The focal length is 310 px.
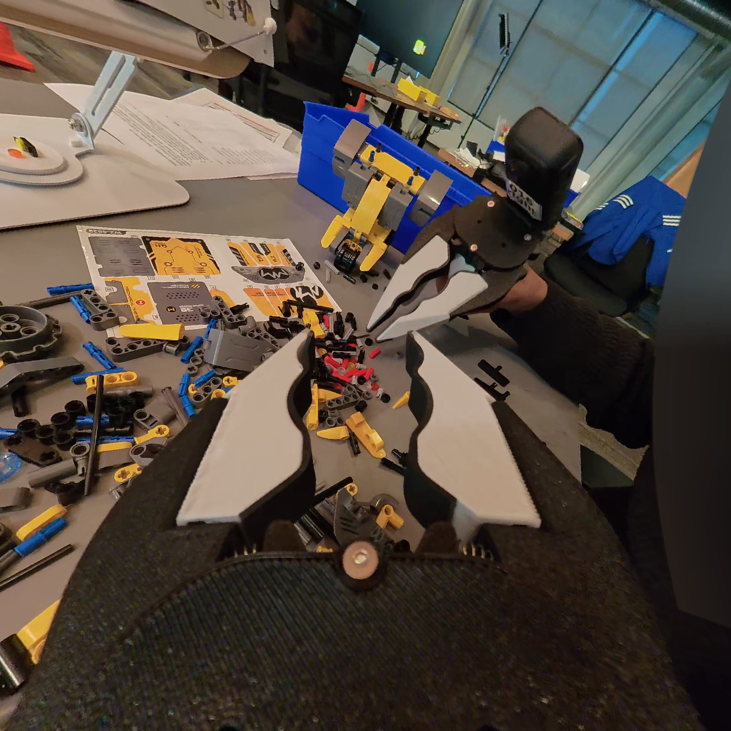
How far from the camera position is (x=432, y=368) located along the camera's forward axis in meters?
0.108

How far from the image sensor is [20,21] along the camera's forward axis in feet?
0.552

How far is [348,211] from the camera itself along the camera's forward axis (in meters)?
0.368

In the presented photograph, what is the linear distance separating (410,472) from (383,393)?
19.0 cm

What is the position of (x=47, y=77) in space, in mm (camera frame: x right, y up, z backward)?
(-1935, 1752, -1866)

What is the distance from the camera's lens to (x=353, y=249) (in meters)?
0.370

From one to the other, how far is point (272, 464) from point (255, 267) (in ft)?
0.924

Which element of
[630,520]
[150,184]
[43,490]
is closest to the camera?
[43,490]

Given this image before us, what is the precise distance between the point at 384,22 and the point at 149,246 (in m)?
6.449

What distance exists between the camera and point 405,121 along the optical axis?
4551 millimetres

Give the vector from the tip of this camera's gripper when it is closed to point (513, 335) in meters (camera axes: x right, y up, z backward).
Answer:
(0.186, 0.023, -0.234)

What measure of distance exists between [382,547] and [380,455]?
63 mm

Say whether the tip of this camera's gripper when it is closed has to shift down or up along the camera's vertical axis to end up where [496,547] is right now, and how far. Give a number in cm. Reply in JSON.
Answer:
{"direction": "down", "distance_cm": 4.9}

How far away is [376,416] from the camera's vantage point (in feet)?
0.824

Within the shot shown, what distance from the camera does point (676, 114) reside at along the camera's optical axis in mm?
4094

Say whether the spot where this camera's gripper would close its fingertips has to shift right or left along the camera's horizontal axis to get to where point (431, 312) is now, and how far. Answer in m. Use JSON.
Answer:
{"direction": "right", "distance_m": 0.056}

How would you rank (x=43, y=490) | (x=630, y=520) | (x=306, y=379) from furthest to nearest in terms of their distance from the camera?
(x=630, y=520) > (x=43, y=490) > (x=306, y=379)

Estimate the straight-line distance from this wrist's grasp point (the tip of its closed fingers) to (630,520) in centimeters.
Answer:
29.8

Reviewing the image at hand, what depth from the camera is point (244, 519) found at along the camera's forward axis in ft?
0.203

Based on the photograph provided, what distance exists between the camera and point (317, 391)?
0.233 metres

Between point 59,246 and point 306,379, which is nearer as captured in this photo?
point 306,379

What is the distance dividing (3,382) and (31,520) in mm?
68

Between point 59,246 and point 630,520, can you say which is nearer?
point 59,246

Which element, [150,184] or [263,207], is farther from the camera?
[263,207]

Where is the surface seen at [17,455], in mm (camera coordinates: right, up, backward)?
(-161, -42, -142)

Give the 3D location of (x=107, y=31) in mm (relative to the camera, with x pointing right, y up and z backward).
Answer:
(-161, 207, -191)

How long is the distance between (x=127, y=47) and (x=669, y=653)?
0.527 meters
